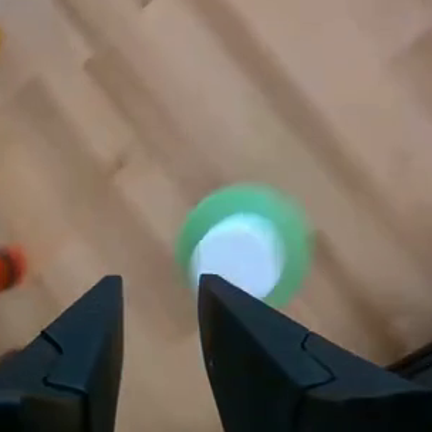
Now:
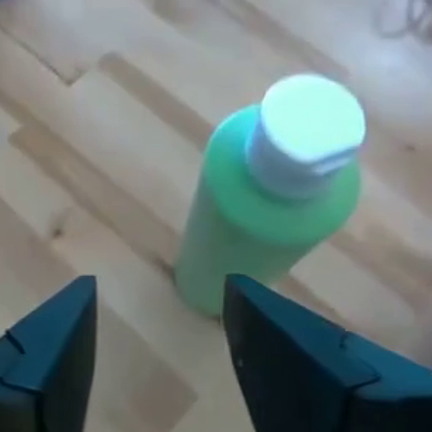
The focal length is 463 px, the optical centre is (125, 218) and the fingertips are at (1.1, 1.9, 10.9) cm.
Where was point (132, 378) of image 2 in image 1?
[165, 291]
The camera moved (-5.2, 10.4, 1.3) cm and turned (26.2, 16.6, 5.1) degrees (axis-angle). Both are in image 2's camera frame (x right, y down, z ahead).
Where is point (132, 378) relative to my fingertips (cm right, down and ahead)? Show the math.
In image 1: (165, 291)
Lens distortion: small
Corrected for the turn = (165, 291) rotated by (-26.2, -16.6, -5.1) degrees = (40, 551)
Disparity in y = 551 - 378 = 173 px
Pixels from centre = 551 - 218 = 333 px
Depth = (focal length * move down - pixels from centre * move ahead) / disparity = (463 * 10.4 - 333 * 1.3) / 173 = (4815.2 - 432.9) / 173 = 4382.3 / 173 = 25.3 cm
Right of the camera = (x - centre x) * depth / focal length = (132 - 125) * 25.3 / 463 = 0.4 cm
Down from the camera = (y - centre y) * depth / focal length = (378 - 218) * 25.3 / 463 = 8.7 cm
From the fingertips = (right, down, depth) - fingertips = (0.4, 8.7, 25.3) - (1.1, 1.9, 10.9) = (-0.7, 6.8, 14.4) cm
If I closed now, would that point be between the fingertips? no
